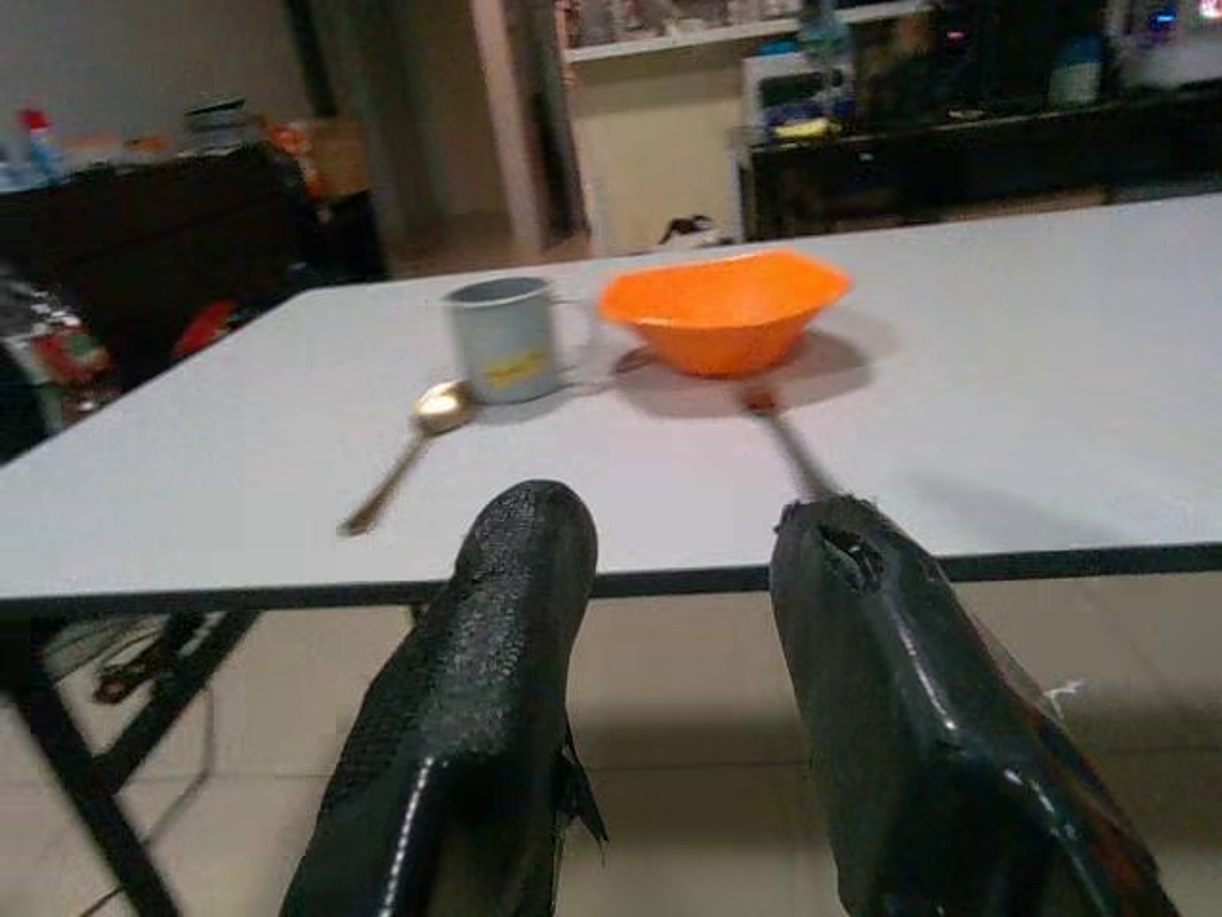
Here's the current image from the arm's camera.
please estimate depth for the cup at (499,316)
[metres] 0.515 metres
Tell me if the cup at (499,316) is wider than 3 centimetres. yes
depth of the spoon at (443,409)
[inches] 20.3 inches
